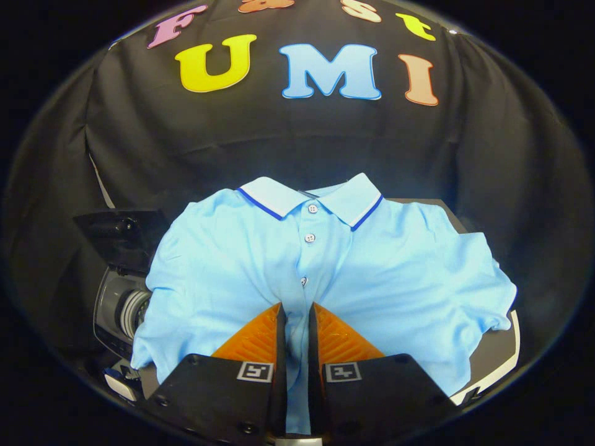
(1) In this image, which is closer: the white collar at x=350, y=201 or the light blue polo shirt at x=395, y=273?
Solution: The light blue polo shirt.
(2) Can you tell how far the spot at x=263, y=88 is from the camera (centimeters)?
Solution: 57.9 centimeters.
(3) Can you estimate how far the white collar at x=350, y=201 is from the spot at x=273, y=122 (centimeters)?
Solution: 60.6 centimeters.
(4) Does the gap between the lens and the spot at x=182, y=134 exceed 100 centimeters?
Solution: No.
(5) I'd like the distance from the camera to the spot at x=405, y=323. Give it in centimeters.
Solution: 12.7 centimeters.
(6) How far away does the spot at x=196, y=233 sit from the point where this was shot (centimeters)?
Solution: 20.9 centimeters.
(7) which one closer to camera, the spot at x=273, y=122 or the spot at x=204, y=244?
Solution: The spot at x=204, y=244.
(8) Let me know the depth of the spot at x=313, y=255. Give it in centimeters.
Solution: 18.7 centimeters.
